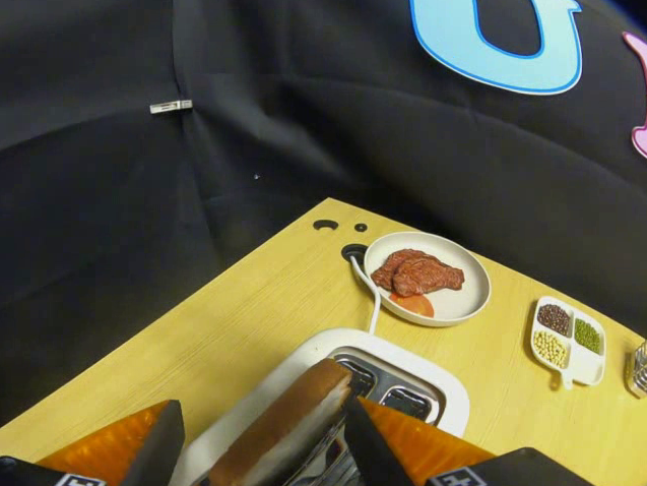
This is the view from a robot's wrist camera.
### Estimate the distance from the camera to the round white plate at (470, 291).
49.4 centimetres

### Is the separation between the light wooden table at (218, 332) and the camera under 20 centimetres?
no

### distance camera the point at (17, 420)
21.5 centimetres

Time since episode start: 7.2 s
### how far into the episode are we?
We're 7.2 s into the episode.

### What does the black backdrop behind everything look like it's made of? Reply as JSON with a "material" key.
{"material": "fabric"}

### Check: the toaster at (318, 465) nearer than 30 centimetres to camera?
yes

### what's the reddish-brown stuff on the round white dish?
Pieces of meat, like steaks

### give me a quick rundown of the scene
A gripper with orange fingers is over a white toaster with a slice of bread on a light wooden table. Behind it are a round plate of meat and a small divided dish holding what look like beans. A black backdrop with colorful cutout shapes hangs behind the table.

